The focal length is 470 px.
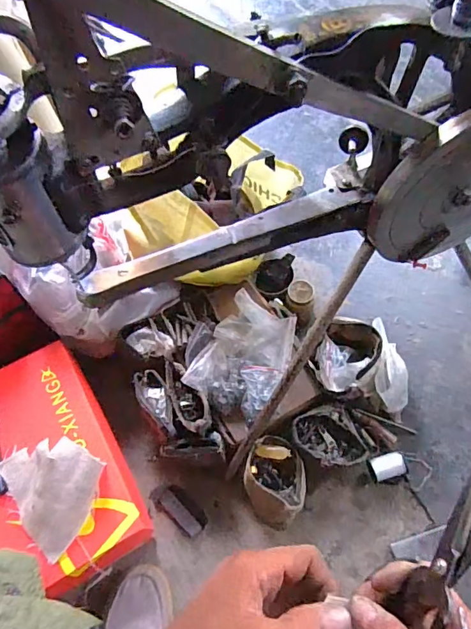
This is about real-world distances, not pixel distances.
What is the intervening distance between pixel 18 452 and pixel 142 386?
0.178m

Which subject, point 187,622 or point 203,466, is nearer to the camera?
point 187,622

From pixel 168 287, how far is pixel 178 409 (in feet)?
0.698

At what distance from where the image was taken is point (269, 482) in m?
0.666

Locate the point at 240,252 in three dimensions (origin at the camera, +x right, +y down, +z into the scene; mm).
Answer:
(5, -55, 418)

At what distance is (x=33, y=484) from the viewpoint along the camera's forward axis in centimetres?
57.4

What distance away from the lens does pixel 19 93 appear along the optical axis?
246mm

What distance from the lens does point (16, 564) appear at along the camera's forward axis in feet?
1.684

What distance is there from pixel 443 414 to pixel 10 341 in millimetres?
685

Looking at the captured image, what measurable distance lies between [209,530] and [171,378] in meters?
0.221

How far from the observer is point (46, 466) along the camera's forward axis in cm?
56.6

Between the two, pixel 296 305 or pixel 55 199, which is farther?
pixel 296 305

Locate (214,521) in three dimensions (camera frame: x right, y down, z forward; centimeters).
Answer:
(-3.1, 29.5, 67.4)

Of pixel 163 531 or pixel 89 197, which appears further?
pixel 163 531

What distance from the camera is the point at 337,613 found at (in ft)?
0.946

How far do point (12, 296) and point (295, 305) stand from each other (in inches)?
16.83

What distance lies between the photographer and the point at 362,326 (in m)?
0.742

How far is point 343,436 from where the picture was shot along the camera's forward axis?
0.698 m

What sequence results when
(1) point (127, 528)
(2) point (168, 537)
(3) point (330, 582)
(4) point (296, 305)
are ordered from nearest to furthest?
(3) point (330, 582), (1) point (127, 528), (2) point (168, 537), (4) point (296, 305)

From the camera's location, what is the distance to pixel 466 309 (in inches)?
33.63

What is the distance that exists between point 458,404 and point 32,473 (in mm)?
636

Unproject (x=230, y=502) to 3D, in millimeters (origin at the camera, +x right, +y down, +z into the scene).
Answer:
(-7, 272, 686)

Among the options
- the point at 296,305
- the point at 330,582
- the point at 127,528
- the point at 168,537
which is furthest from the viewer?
the point at 296,305
